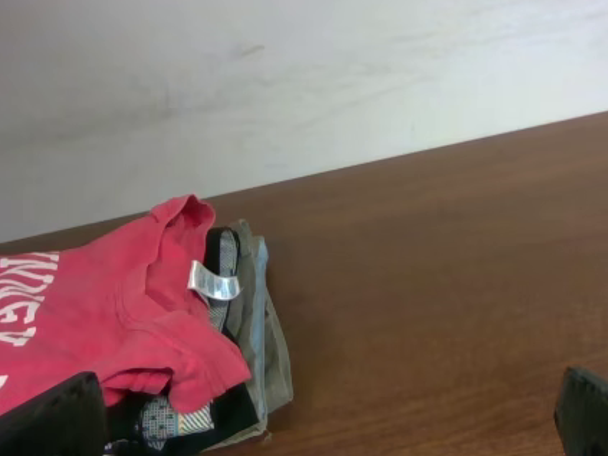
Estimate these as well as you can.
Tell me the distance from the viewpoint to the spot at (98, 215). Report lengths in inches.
25 inches
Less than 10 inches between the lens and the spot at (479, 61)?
No
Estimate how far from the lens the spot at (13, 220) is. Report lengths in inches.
26 inches
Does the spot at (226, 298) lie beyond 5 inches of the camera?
Yes
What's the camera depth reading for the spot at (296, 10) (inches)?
21 inches
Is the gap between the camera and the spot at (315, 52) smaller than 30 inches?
Yes
